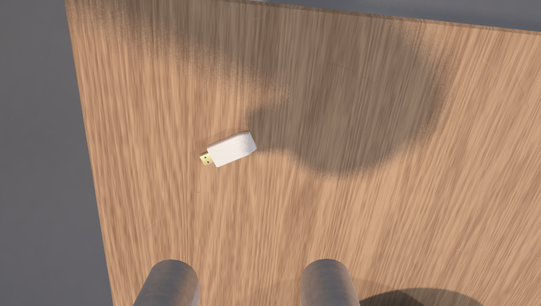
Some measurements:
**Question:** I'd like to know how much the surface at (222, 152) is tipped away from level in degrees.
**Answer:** Approx. 0°

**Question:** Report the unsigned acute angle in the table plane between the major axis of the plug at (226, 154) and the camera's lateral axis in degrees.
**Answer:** Approx. 23°

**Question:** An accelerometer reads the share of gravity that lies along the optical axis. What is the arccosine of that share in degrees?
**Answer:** Approx. 25°

